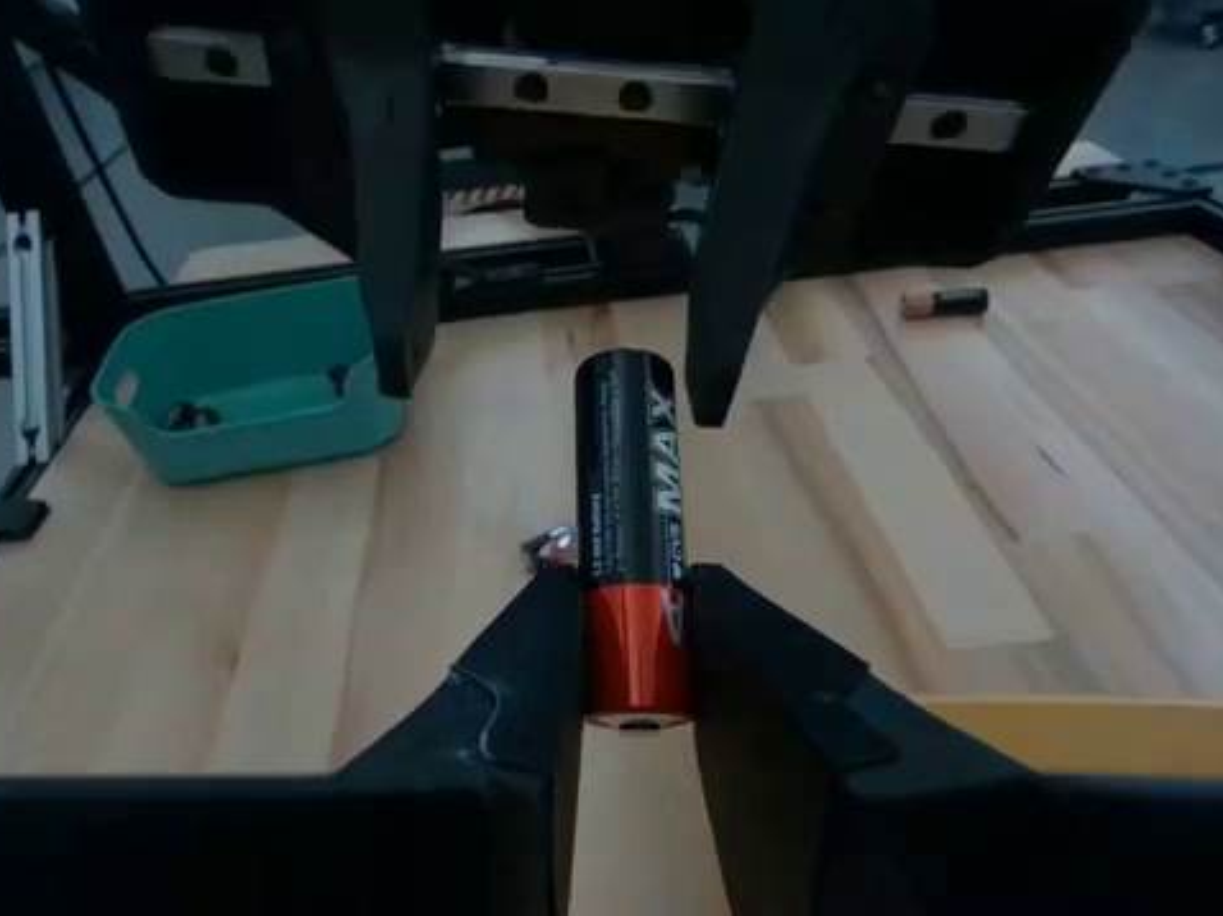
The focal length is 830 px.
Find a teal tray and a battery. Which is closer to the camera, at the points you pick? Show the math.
Teal tray: at (239, 354), depth ≈ 49.0 cm
Battery: at (630, 510), depth ≈ 10.3 cm
Depths: 10.3 < 49.0
Closer: battery
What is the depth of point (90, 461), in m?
0.468
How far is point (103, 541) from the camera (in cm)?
41.2
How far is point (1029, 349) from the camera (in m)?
0.458
